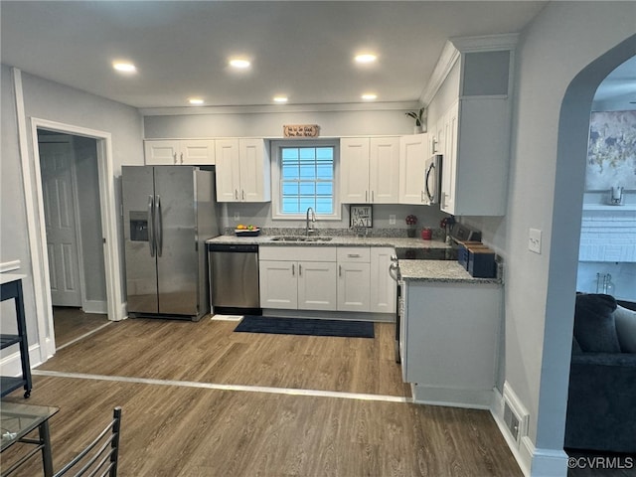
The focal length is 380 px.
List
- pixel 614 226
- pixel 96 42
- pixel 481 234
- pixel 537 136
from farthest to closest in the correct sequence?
1. pixel 614 226
2. pixel 481 234
3. pixel 96 42
4. pixel 537 136

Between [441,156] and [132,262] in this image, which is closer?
[441,156]

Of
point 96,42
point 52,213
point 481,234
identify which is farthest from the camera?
point 52,213

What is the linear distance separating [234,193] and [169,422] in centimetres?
286

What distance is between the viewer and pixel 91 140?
4.39 meters

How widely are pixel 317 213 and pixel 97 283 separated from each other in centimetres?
285

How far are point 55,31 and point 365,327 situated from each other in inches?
144

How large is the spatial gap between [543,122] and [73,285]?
5.25m

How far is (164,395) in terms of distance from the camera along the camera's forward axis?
2859mm

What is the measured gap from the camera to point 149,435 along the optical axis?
7.84ft

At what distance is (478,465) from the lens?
2.13 metres

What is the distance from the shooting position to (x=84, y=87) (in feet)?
12.2

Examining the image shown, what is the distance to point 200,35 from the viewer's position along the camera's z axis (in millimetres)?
2410

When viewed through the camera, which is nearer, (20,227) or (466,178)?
(466,178)

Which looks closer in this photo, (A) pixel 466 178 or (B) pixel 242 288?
(A) pixel 466 178

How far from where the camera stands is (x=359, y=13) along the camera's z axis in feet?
6.91

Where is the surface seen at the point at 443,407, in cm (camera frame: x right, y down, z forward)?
(89, 120, 271)

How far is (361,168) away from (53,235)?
3.88 meters

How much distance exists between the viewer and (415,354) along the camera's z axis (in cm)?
271

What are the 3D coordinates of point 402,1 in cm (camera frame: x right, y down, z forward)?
(44, -122, 196)

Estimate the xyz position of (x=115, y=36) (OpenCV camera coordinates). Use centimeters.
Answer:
(-129, -129, 244)

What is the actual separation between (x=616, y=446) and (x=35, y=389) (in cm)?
392

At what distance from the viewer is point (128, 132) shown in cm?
461
